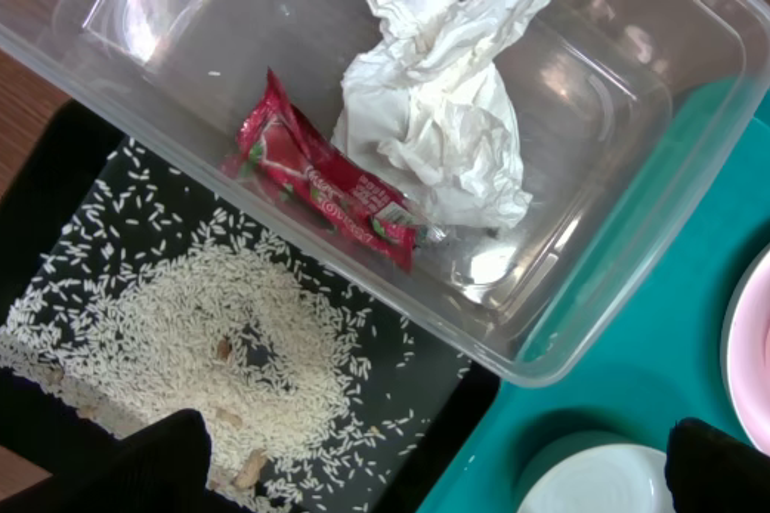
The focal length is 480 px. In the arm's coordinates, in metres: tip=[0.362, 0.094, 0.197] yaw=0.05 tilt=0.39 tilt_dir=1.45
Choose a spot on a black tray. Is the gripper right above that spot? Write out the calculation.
Black tray: at (22, 419)
Where the gripper would land: (420, 330)
Error right in the picture ≈ -0.235 m
Error up in the picture ≈ -0.074 m
Picture right, in the arm's axes = (cos(yaw), sin(yaw)) = (cos(0.05), sin(0.05)) = (0.999, 0.050)
Picture up, in the arm's axes = (-sin(yaw), cos(yaw)) = (-0.050, 0.999)
Move = error right × picture right + error up × picture up = -0.235 × (0.999, 0.050) + (-0.074) × (-0.050, 0.999) = (-0.231, -0.086) m
New position = tip + move = (0.362, 0.094) + (-0.231, -0.086) = (0.131, 0.008) m
Distance to move = √((-0.231)² + (-0.086)²) = 0.246 m
Lined up (within 0.02 m)? 0.246 ≥ 0.02, so no
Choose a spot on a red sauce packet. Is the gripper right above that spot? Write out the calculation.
Red sauce packet: at (283, 145)
Where the gripper would land: (420, 330)
Error right in the picture ≈ -0.072 m
Error up in the picture ≈ 0.087 m
Picture right, in the arm's axes = (cos(yaw), sin(yaw)) = (cos(0.05), sin(0.05)) = (0.999, 0.050)
Picture up, in the arm's axes = (-sin(yaw), cos(yaw)) = (-0.050, 0.999)
Move = error right × picture right + error up × picture up = -0.072 × (0.999, 0.050) + 0.087 × (-0.050, 0.999) = (-0.076, 0.083) m
New position = tip + move = (0.362, 0.094) + (-0.076, 0.083) = (0.286, 0.177) m
Distance to move = √((-0.076)² + 0.083²) = 0.113 m
Lined up (within 0.02 m)? 0.113 ≥ 0.02, so no
